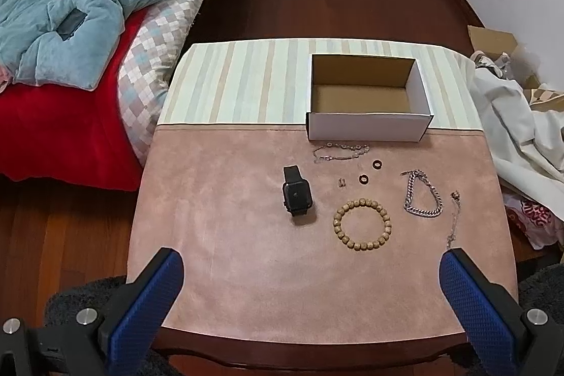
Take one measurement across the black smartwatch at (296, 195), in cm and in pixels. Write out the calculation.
Physical size ≈ 6.9 cm
Endpoints: (291, 165), (300, 215)
Size in the image = √((300 - 291)² + (215 - 165)²) = 51 px
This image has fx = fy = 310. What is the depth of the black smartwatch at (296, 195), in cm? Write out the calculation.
Depth = focal length × physical size / size in the image = 310 × 6.9 / 51 = 41.9 cm
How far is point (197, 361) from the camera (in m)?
0.670
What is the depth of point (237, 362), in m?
0.326
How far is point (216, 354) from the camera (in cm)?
33.0
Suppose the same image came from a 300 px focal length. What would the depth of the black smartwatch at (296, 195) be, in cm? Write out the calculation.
Depth = focal length × physical size / size in the image = 300 × 6.9 / 51 = 40.6 cm
